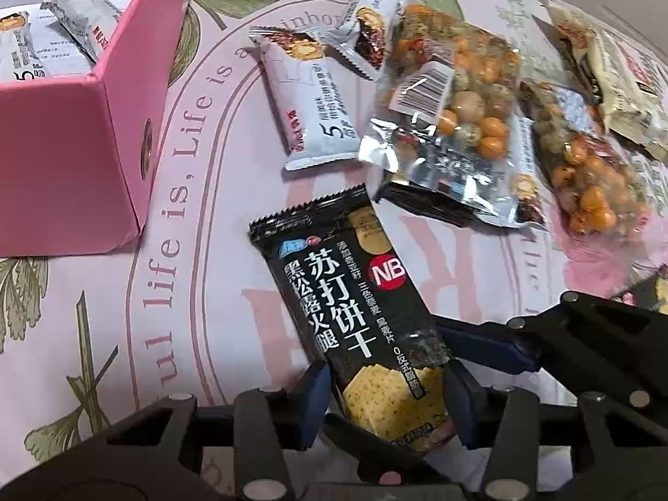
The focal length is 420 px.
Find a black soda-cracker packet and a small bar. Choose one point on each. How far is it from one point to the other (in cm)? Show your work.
Black soda-cracker packet: pixel (356, 315), depth ≈ 17.0 cm
Small bar: pixel (367, 27), depth ≈ 23.2 cm
Offset in the image plane ≈ 17.6 cm
Depth offset = 23.2 - 17.0 = 6.2 cm
Total distance = √(offset in the image plane² + depth offset²) = √(17.6² + 6.2²) = 18.7 cm
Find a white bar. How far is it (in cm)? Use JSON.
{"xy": [315, 110], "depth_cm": 19.7}
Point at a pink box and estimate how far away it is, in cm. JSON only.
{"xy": [74, 154], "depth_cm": 9.1}
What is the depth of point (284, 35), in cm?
20.6
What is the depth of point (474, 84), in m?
0.229
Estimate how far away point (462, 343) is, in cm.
17.1
